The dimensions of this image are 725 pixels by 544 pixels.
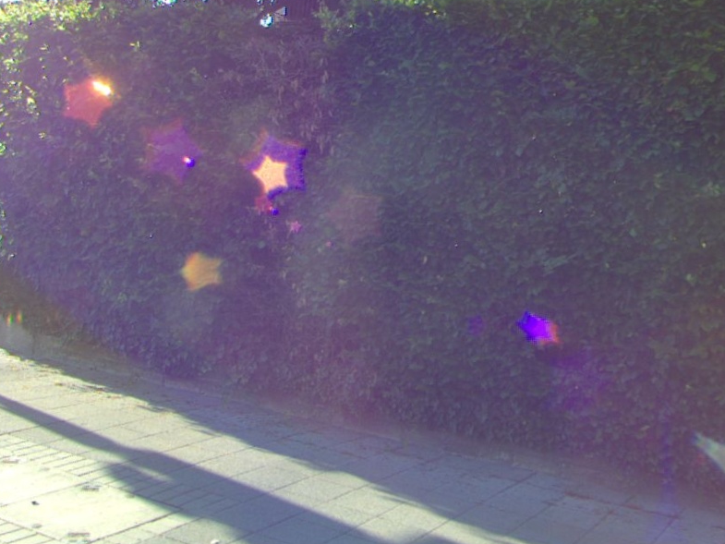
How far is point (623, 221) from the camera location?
5235 millimetres

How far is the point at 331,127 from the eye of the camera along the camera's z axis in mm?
6527

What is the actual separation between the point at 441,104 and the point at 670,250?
1.65m

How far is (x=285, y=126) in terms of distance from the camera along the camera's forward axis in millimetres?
6479

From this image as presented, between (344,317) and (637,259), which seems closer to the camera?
(637,259)

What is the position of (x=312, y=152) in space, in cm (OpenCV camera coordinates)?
(-37, -85, 677)

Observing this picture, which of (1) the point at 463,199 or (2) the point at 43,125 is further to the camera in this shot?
(2) the point at 43,125

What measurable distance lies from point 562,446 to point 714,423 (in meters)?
0.93

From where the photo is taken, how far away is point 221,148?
6.67m

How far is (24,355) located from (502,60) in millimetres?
4982

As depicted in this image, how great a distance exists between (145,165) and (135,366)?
5.31 feet

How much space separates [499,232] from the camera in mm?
5622

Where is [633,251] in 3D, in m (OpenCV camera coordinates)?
(1.60, -0.12, 5.39)

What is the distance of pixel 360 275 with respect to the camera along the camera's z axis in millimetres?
6097

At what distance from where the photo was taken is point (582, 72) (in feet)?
17.4

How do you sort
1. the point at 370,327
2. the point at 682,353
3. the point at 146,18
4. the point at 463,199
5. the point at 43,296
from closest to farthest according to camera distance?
the point at 682,353 → the point at 463,199 → the point at 370,327 → the point at 146,18 → the point at 43,296

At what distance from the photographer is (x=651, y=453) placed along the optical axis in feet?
17.4

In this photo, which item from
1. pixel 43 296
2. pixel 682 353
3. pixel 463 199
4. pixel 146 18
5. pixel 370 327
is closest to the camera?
pixel 682 353

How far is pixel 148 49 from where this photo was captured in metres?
6.91

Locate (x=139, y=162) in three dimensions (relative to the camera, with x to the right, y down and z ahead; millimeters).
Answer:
(-1704, -810, 6975)

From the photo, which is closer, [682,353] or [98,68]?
[682,353]

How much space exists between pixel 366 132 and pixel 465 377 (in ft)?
5.50

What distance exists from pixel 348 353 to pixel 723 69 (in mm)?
3118
